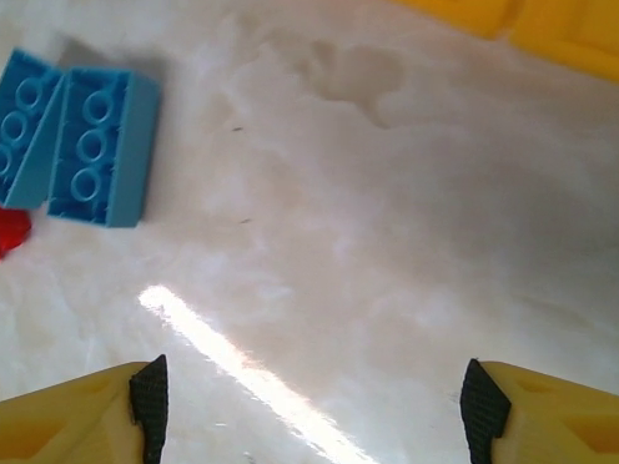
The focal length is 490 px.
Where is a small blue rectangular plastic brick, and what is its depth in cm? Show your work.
Position in the image: (109, 111)
Edge pixels: (94, 223), (114, 70)
Span in the image = √((114 - 94)² + (223 - 70)²) = 154 px
True span ≈ 6.3 cm
Depth = focal length × true span / span in the image = 490 × 6.3 / 154 = 20.0 cm
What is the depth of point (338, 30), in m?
0.196
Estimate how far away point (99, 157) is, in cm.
19.7
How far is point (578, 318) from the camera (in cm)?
16.7
